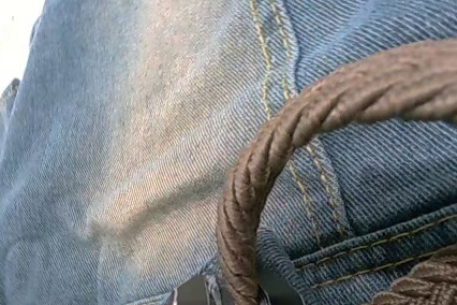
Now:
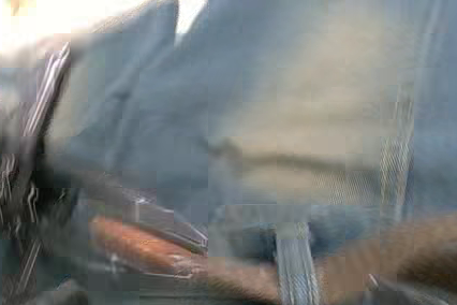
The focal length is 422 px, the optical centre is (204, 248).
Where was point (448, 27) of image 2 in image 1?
out of view
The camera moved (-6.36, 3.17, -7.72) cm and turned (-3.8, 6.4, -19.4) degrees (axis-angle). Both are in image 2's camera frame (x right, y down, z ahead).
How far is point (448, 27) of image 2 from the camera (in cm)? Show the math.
In image 1: out of view, so can't triangulate
Depth by eye ≈ 18.2 cm
